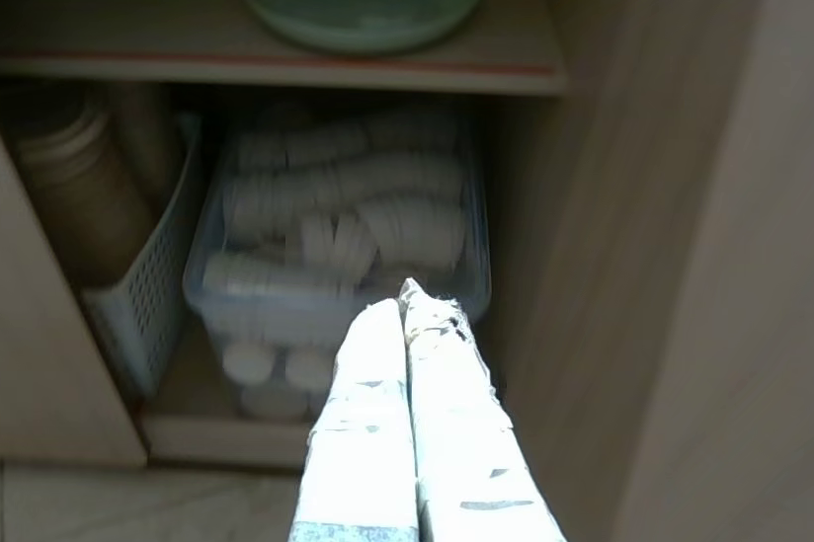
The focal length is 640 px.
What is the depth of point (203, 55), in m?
0.512
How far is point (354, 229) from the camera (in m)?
0.683
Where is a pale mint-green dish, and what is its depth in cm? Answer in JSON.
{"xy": [346, 23], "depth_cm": 52.3}
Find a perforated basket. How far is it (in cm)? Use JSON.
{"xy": [135, 311], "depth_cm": 70.3}
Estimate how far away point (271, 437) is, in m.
0.750
